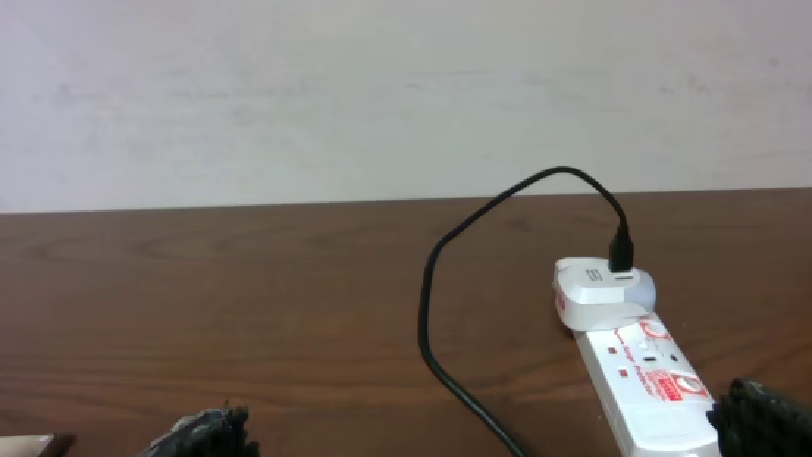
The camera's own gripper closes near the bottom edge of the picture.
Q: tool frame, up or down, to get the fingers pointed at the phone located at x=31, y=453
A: Down.
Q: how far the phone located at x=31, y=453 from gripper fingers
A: Roughly 32.2 cm.
